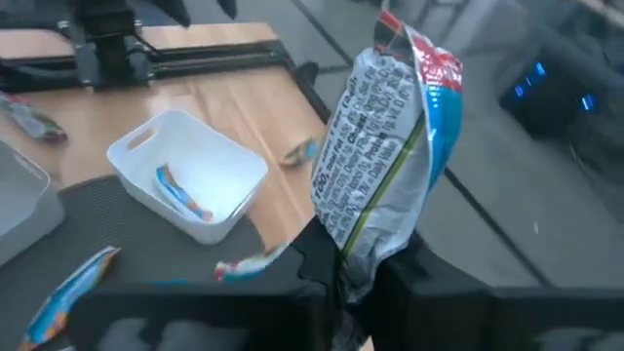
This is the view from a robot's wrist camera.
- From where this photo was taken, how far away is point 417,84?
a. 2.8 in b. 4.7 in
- a
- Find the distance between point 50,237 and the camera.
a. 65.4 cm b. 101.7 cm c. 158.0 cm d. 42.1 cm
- d
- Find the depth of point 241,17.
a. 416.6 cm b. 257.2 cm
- b
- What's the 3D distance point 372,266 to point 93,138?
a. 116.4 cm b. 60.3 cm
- b
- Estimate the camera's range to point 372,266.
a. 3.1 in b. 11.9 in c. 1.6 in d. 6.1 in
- a
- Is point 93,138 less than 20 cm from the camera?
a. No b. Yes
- a
